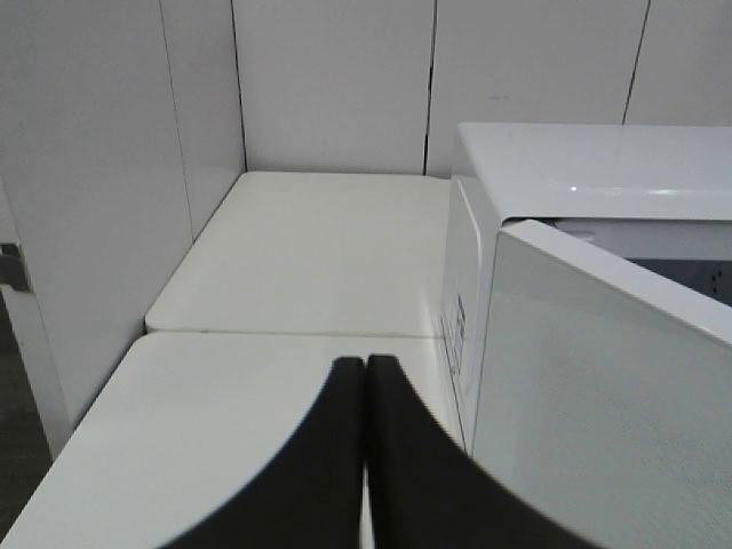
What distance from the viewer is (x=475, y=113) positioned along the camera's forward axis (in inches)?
42.51

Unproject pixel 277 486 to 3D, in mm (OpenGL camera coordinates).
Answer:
(-11, -30, -72)

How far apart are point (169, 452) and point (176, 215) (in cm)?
37.4

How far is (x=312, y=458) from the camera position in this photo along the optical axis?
7.9 centimetres

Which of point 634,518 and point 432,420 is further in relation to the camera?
point 634,518

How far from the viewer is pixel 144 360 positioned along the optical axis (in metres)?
0.633

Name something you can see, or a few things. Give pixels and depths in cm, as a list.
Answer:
- white microwave (595, 229): 36.7 cm

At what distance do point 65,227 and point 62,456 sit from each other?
206mm

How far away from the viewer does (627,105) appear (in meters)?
1.065

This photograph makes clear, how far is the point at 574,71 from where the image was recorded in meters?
1.037

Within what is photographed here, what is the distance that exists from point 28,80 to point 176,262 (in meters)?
0.381

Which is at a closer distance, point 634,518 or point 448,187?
point 634,518

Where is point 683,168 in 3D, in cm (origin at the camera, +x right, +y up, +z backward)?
(24.7, 6.3, -44.0)

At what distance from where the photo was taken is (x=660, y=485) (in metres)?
0.302

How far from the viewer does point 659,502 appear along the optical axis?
30.5cm

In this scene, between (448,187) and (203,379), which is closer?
(203,379)

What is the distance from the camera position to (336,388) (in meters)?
0.101

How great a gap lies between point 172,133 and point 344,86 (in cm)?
40.6
